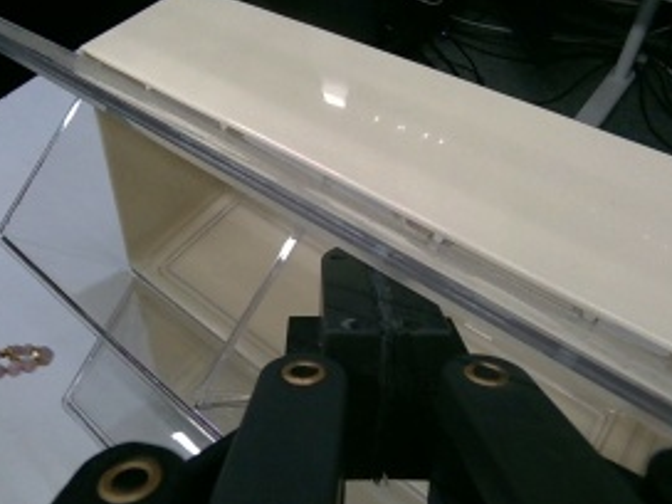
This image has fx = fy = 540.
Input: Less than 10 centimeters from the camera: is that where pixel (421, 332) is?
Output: yep
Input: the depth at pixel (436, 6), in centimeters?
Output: about 173.2 centimeters
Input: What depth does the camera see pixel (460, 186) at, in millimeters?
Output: about 162 millimeters
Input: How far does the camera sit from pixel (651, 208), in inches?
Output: about 6.0 inches
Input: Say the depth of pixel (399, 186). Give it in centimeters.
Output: about 16.4 centimeters
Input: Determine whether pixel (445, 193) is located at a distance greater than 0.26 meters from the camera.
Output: nope
